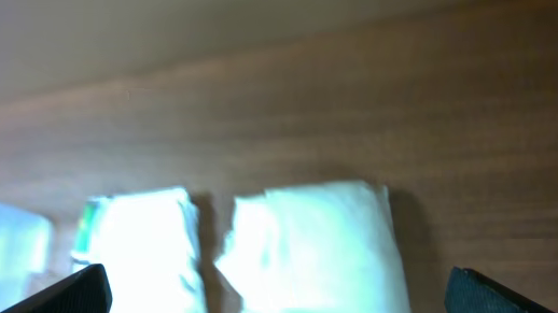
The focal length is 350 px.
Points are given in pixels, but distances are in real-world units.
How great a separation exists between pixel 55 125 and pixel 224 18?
0.957 ft

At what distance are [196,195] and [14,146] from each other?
30.3 centimetres

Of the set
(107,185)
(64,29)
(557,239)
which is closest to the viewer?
(557,239)

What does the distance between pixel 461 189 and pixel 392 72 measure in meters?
0.148

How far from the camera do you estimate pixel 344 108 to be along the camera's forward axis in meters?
0.390

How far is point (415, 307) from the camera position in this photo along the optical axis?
308 mm

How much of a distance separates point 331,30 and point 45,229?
42.7 centimetres

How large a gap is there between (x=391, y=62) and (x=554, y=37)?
166 mm

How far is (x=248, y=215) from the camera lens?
0.313 metres

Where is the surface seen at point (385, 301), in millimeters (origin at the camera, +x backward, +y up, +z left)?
(-267, -112, -82)

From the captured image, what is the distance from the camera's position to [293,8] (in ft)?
1.268

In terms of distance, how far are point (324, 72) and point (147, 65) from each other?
0.783 feet

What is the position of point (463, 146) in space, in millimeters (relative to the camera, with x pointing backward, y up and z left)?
(-343, 10, -184)

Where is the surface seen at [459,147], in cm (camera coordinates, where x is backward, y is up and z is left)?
(-34.4, 0.9, -18.1)

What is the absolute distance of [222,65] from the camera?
454 mm

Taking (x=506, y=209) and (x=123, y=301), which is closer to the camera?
(x=506, y=209)

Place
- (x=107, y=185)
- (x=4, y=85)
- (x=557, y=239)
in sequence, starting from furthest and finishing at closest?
(x=4, y=85) > (x=107, y=185) > (x=557, y=239)

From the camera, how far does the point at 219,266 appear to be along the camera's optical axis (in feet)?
1.077

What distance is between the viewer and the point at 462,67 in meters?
0.371

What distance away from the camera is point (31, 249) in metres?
0.415

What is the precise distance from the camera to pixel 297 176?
37.7cm

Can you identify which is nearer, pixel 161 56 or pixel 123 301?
pixel 123 301

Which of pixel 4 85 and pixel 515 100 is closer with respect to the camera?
pixel 515 100
